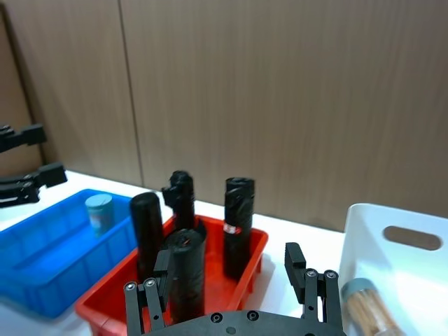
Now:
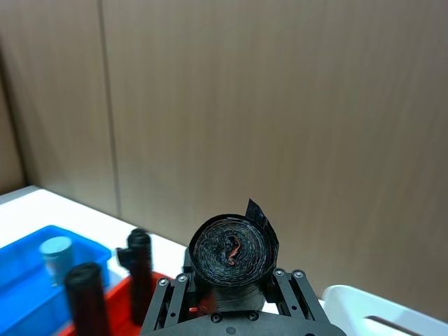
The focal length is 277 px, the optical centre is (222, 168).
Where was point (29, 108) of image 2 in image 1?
[47, 91]
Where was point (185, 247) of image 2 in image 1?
[209, 204]
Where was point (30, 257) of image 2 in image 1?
[73, 216]
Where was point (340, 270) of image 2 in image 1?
[356, 201]
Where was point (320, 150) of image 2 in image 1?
[332, 92]
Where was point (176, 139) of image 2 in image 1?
[197, 101]
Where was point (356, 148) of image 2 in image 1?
[364, 85]
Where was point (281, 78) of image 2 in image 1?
[293, 30]
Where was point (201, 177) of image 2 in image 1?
[223, 134]
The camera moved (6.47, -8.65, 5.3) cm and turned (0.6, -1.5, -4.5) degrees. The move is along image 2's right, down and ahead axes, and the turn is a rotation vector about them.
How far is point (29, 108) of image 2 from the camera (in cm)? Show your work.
Same point in image 1: (47, 91)
Lens distortion: small
Without the rotation = (47, 91) rotated by (-0.6, 1.5, 4.5) degrees = (64, 82)
Shift in x = 64 - 29 = 35 px
Pixels from centre = 64 - 222 = -158 px
Depth = (focal length * move right - pixels from centre * move ahead) / shift = (277 * 6.47 - (-158) * 5.3) / 35 = (1792.19 - (-837.4)) / 35 = 2629.59 / 35 = 75.1 cm
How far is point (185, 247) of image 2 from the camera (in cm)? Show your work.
Same point in image 1: (209, 204)
Lens distortion: small
Without the rotation = (209, 204) rotated by (-0.6, 1.5, 4.5) degrees = (213, 206)
Shift in y = 206 - 247 = -41 px
Pixels from centre = 206 - 168 = 38 px
Depth = (focal length * move down - pixels from centre * move ahead) / shift = (277 * (-8.65) - 38 * 5.3) / (-41) = (-2396.05 - 201.4) / (-41) = -2597.45 / (-41) = 63.4 cm
